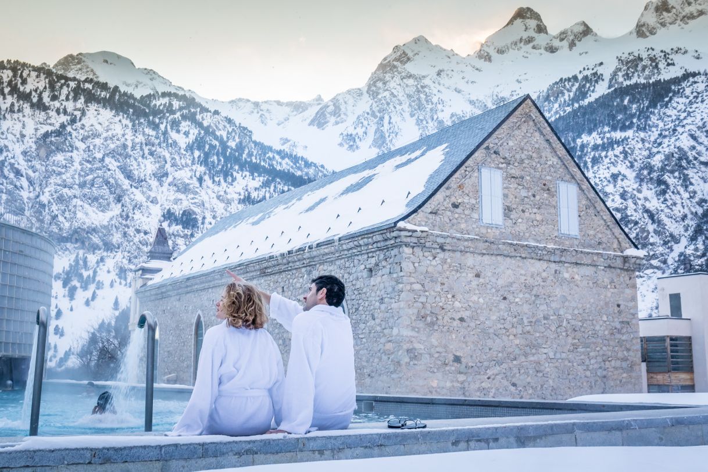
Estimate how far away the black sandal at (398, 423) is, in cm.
544.1
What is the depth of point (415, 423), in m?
5.410
